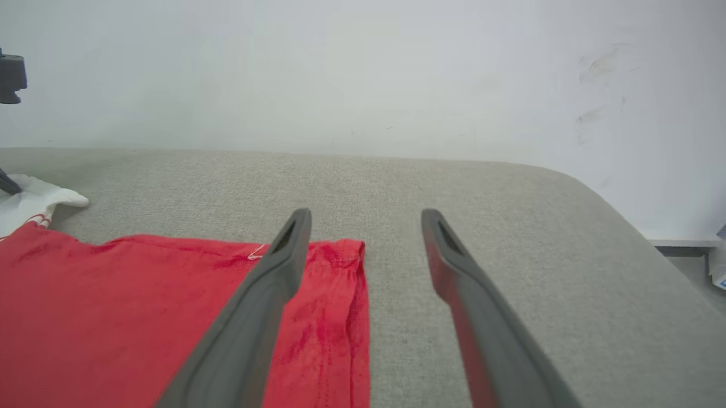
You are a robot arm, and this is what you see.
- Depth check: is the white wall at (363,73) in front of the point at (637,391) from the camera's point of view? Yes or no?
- No.
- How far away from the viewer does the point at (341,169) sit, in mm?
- 350mm.
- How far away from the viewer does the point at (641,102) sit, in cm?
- 46.4cm.
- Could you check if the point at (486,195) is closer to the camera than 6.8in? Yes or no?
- No.
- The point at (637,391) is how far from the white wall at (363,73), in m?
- 0.483m.
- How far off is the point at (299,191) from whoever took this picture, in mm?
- 297mm.
